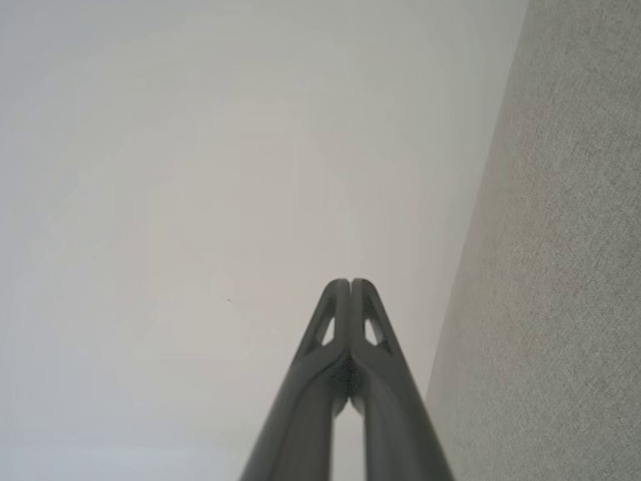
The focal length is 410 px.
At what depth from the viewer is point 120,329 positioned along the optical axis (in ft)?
2.16

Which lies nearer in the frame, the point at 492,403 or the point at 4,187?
the point at 492,403

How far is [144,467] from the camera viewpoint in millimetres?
804

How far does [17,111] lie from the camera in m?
0.49

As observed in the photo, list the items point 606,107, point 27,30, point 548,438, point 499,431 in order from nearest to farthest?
point 606,107 → point 548,438 → point 499,431 → point 27,30

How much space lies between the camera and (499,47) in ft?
1.59

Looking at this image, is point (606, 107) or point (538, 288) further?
point (538, 288)

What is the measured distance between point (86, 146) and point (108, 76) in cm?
9.3

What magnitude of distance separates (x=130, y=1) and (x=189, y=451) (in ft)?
2.49

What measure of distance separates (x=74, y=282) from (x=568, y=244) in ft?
2.06

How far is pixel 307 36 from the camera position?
465 mm

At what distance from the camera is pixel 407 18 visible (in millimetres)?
462

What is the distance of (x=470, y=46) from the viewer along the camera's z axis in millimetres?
481

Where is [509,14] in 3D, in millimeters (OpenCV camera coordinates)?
(225, -269, 462)

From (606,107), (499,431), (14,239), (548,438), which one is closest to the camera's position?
(606,107)

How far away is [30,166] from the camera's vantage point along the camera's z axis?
0.52 meters

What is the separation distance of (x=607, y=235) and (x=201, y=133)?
457 mm

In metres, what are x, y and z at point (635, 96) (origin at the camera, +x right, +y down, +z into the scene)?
(0.130, -0.059, 0.157)

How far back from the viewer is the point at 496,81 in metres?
0.51

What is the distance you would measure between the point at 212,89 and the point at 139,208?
0.628 ft

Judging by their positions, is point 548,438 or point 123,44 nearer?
point 548,438

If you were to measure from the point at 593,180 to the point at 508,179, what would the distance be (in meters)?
0.11

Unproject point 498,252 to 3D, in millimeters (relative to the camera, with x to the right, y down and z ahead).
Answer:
(136, 10, 309)
